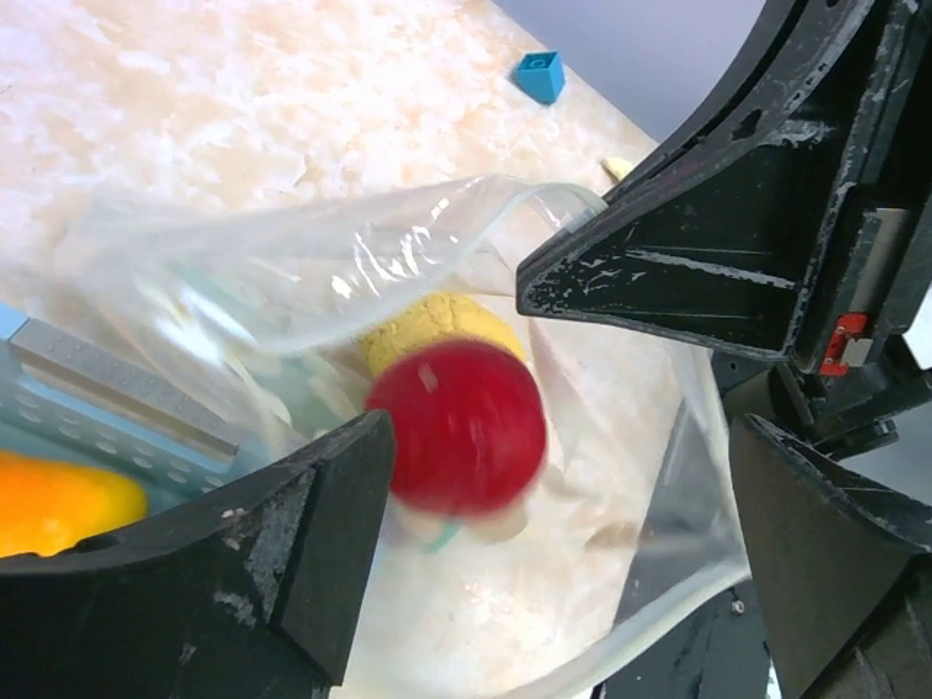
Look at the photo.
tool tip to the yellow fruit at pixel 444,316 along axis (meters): 0.14
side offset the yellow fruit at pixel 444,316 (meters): 0.06 left
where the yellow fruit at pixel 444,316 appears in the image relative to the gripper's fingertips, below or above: above
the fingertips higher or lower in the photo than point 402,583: higher
